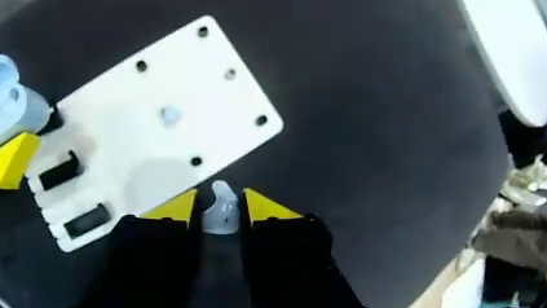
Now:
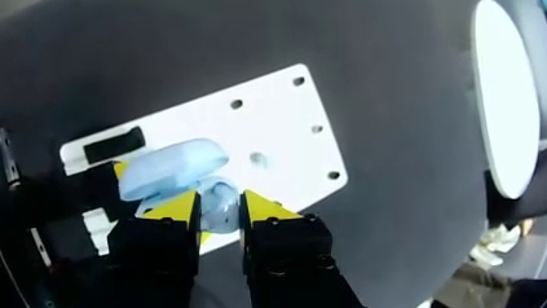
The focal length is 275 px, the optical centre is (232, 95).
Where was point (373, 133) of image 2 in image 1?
[309, 71]
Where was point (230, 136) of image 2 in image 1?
[138, 98]
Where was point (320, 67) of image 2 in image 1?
[228, 16]
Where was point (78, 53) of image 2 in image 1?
[21, 57]
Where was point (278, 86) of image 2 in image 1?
[182, 40]
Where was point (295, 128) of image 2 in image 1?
[206, 78]
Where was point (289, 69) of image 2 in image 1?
[193, 23]
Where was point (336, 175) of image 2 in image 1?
[264, 119]
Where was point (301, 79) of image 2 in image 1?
[204, 29]
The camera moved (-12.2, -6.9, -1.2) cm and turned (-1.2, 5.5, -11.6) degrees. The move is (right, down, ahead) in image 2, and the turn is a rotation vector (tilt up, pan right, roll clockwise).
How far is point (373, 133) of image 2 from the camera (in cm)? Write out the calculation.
Match in image 1: (309, 71)
Lens distortion: too large to triangulate
Depth: about 32.7 cm
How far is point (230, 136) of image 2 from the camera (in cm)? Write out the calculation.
Match in image 1: (138, 98)
Lens distortion: small
Corrected for the turn = (138, 98) rotated by (1.2, -5.5, 11.6) degrees = (110, 70)
Shift in x = 110 - 230 = -120 px
Pixels from centre = 110 - 232 = -122 px
Depth = (focal length * move right - pixels from centre * move ahead) / shift = (275 * (-12.2) - (-122) * (-1.2)) / (-120) = (-3355 - 146.4) / (-120) = -3501.4 / (-120) = 29.2 cm
